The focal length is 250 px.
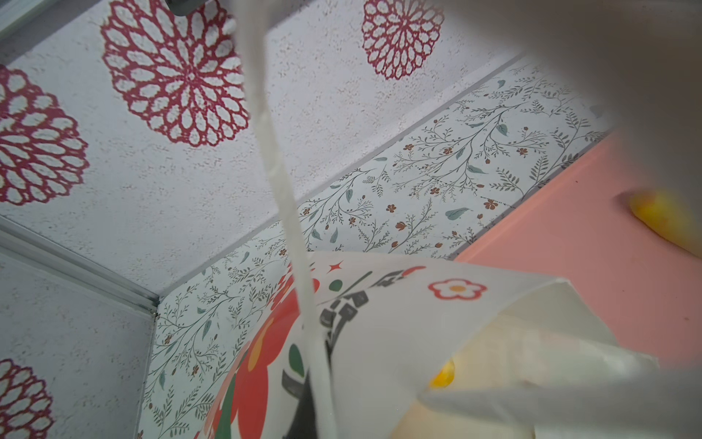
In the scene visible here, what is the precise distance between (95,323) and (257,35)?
22.21 inches

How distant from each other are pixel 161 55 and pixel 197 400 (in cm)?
47.0

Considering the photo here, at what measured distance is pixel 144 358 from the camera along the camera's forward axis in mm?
509

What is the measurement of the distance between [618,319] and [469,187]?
210mm

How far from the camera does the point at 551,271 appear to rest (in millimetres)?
269

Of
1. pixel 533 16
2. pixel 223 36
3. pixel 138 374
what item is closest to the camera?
pixel 223 36

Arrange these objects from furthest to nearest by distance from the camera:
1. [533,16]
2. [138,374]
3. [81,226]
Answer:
1. [533,16]
2. [138,374]
3. [81,226]

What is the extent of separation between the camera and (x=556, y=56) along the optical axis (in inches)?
18.44

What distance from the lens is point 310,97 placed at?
45.6 centimetres

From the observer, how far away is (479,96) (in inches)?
19.44

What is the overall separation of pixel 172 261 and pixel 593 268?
686mm

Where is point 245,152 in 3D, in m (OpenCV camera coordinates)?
(-0.161, -0.116, 0.471)

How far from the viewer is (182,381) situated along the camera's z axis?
1.281ft

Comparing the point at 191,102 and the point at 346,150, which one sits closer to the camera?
the point at 191,102

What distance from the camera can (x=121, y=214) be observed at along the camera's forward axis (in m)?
0.45

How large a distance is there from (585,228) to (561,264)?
0.175 ft

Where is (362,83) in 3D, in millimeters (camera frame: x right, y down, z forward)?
(63, -243, 475)

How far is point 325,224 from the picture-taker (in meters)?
0.46

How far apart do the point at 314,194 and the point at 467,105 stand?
353mm

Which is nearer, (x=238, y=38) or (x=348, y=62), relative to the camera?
(x=238, y=38)

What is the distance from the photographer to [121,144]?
1.288 feet

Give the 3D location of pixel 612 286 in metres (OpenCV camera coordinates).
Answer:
(0.276, 0.062, 0.240)

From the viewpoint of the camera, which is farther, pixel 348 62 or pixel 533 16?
pixel 533 16
